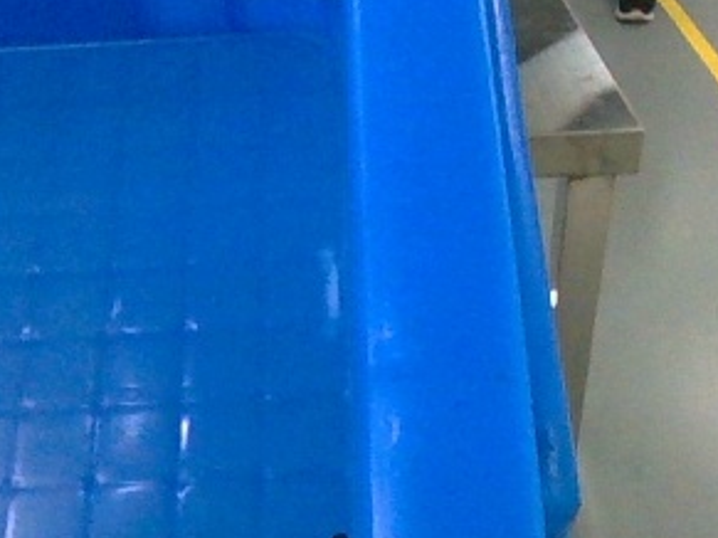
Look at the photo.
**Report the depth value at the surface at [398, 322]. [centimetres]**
~9.0 centimetres

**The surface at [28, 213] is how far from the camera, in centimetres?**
~29.6 centimetres

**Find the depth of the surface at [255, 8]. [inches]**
~12.4 inches

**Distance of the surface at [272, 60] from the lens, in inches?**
~12.3 inches

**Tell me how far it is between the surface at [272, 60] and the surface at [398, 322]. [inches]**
~9.3 inches

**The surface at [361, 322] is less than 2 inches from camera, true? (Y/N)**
N

